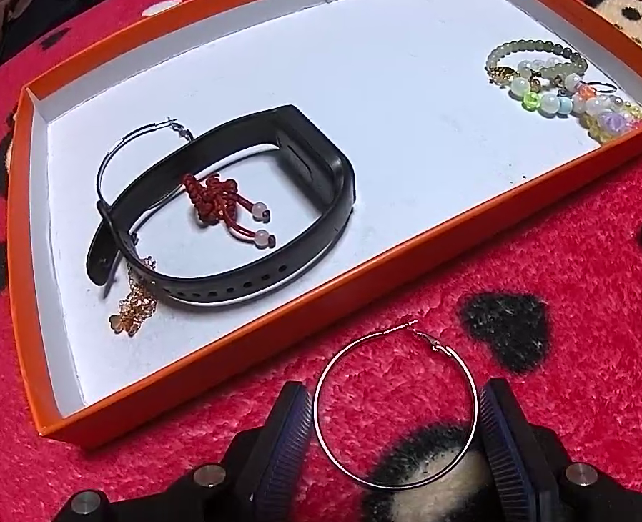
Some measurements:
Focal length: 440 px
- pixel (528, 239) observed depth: 5.9 inches
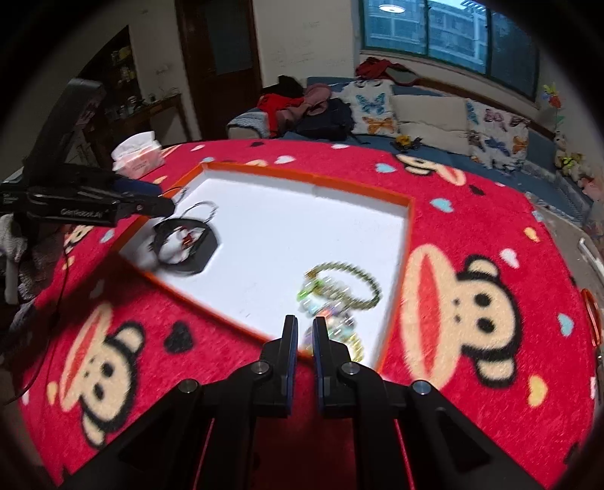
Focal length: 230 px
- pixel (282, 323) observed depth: 7.0 inches
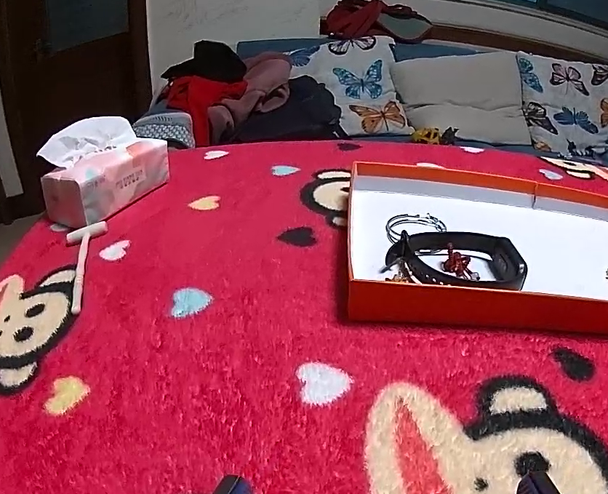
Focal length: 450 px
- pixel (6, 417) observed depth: 8.7 inches
